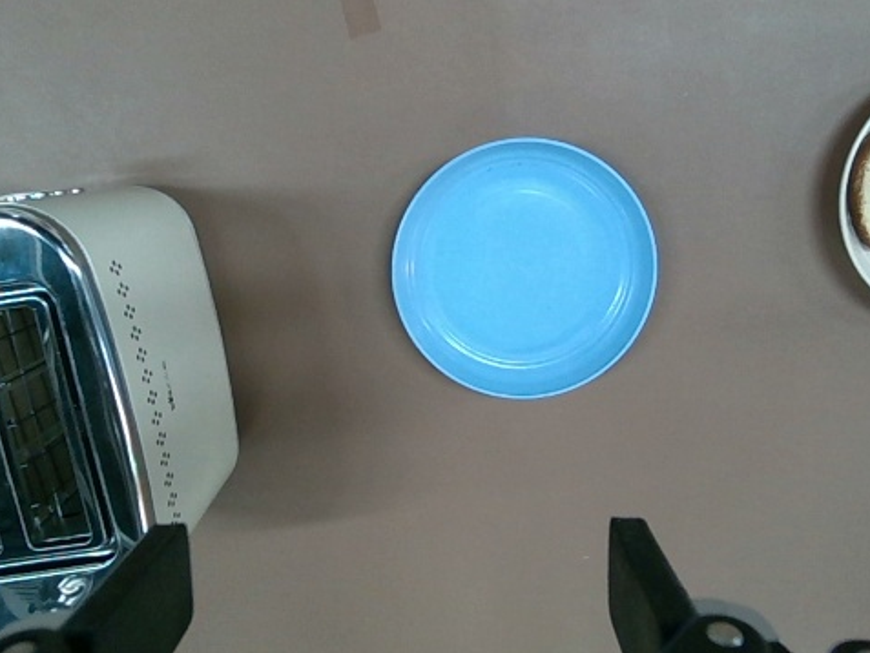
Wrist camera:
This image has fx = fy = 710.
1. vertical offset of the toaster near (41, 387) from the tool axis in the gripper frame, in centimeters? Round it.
You'd move 3cm down.
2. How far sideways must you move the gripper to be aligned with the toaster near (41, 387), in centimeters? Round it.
About 23cm left, I think.
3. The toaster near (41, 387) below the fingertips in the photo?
No.
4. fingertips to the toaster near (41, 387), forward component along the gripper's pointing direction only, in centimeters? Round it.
About 24cm along the axis.
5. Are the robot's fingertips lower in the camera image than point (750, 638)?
No.
